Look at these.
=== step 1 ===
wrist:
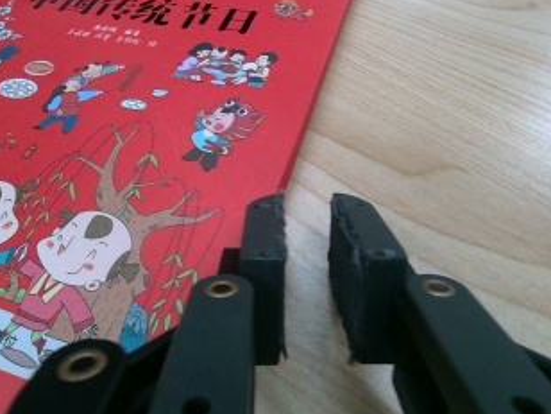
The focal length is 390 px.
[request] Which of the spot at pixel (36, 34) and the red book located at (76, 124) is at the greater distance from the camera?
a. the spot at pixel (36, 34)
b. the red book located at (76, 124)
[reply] a.
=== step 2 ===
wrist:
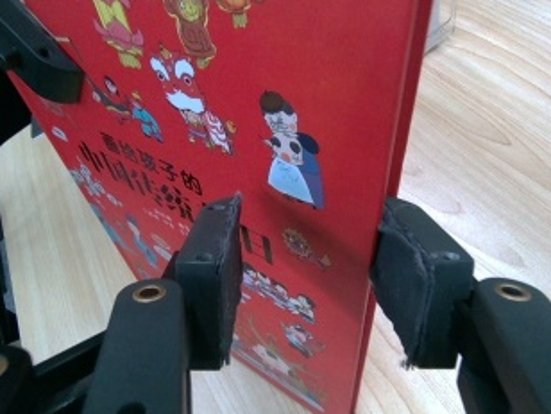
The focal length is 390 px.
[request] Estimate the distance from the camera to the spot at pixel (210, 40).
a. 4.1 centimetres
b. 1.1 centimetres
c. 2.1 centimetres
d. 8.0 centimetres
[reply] d.
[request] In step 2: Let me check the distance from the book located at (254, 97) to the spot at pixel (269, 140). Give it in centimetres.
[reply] 1.1 centimetres
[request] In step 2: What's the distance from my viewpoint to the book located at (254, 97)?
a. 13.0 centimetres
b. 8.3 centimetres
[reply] b.
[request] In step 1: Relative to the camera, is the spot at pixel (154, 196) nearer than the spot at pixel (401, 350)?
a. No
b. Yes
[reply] a.
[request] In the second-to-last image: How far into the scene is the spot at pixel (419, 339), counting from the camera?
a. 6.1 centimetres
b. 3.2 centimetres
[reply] a.
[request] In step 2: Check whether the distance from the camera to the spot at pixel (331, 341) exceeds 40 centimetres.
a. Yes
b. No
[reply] b.
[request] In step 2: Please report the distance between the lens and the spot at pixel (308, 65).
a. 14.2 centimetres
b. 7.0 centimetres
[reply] b.
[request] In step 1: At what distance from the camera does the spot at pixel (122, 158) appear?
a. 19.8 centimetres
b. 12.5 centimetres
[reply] b.
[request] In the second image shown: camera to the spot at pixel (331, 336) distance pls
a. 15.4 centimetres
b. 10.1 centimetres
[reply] a.
